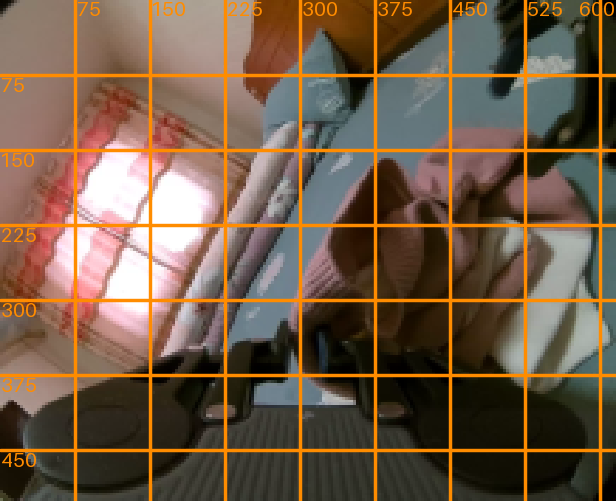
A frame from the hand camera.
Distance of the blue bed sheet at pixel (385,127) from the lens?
about 0.63 meters
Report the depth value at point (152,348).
about 2.31 meters
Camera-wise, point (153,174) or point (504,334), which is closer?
point (504,334)
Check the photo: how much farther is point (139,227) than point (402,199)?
about 2.02 meters
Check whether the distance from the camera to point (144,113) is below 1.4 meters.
nope
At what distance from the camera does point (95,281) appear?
about 2.07 meters
